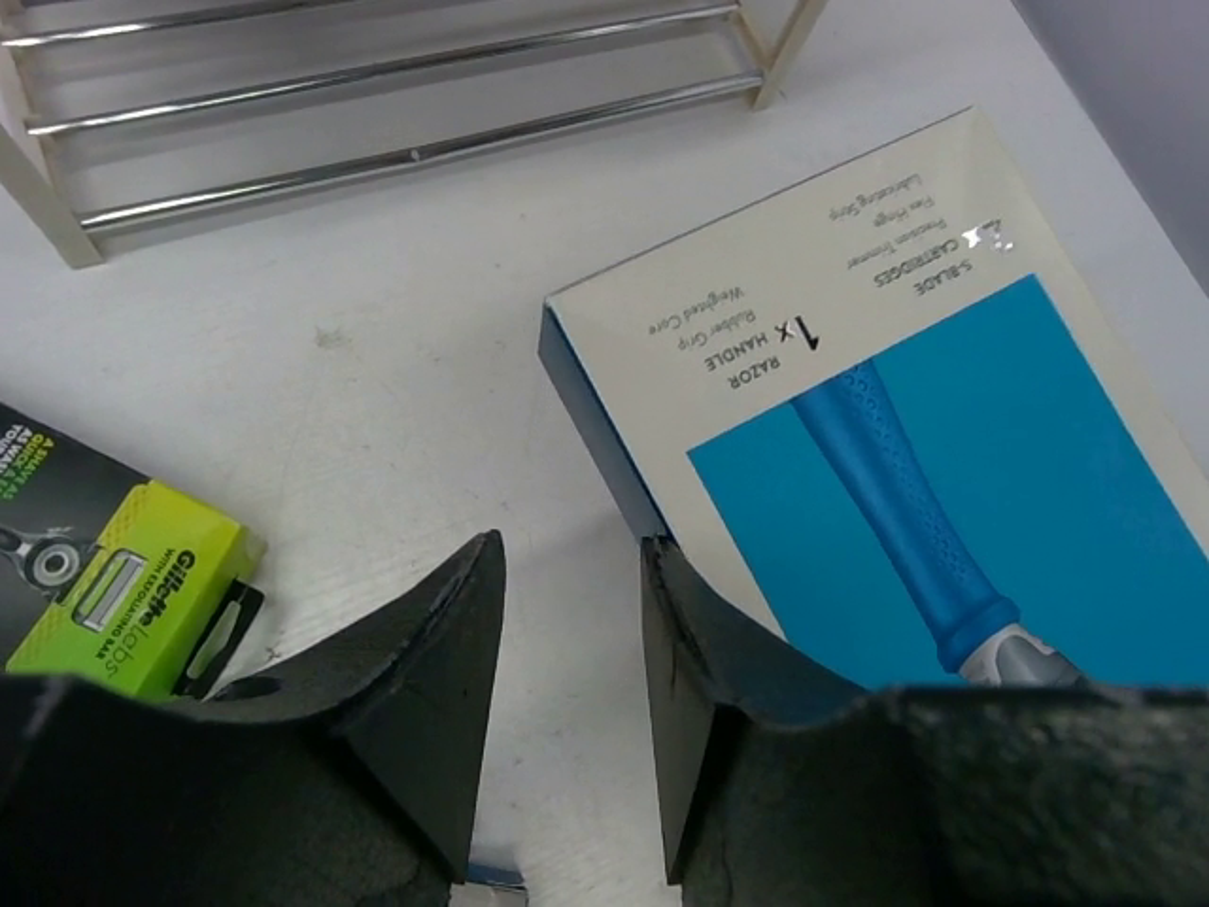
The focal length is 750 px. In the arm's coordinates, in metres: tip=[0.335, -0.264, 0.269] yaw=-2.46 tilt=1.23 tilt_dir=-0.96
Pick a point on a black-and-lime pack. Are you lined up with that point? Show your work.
Black-and-lime pack: at (127, 596)
Where the gripper would land if lowered vertically: (488, 654)
Gap right in the picture: about -0.156 m
Gap up in the picture: about 0.013 m
Picture right, in the arm's axes = (cos(yaw), sin(yaw)) = (cos(-2.46), sin(-2.46)) = (-0.777, -0.630)
Picture up, in the arm's axes = (-sin(yaw), cos(yaw)) = (0.630, -0.777)
Move = gap right * picture right + gap up * picture up = -0.156 * (-0.777, -0.630) + 0.013 * (0.630, -0.777) = (0.129, 0.088) m
New position = tip + move = (0.335, -0.264) + (0.129, 0.088) = (0.464, -0.176) m
Length of the move = sqrt(0.129^2 + 0.088^2) = 0.156 m
Lined up (within 0.02 m)? 0.156 >= 0.02, so no
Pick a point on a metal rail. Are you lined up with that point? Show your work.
Metal rail: at (408, 159)
Where the gripper would land if lowered vertically: (488, 654)
Gap right in the picture: about -0.068 m
Gap up in the picture: about 0.283 m
Picture right, in the arm's axes = (cos(yaw), sin(yaw)) = (cos(-2.46), sin(-2.46)) = (-0.777, -0.630)
Picture up, in the arm's axes = (-sin(yaw), cos(yaw)) = (0.630, -0.777)
Move = gap right * picture right + gap up * picture up = -0.068 * (-0.777, -0.630) + 0.283 * (0.630, -0.777) = (0.231, -0.177) m
New position = tip + move = (0.335, -0.264) + (0.231, -0.177) = (0.566, -0.441) m
Length of the move = sqrt(0.231^2 + (-0.177)^2) = 0.291 m
Lined up (within 0.02 m)? 0.291 >= 0.02, so no
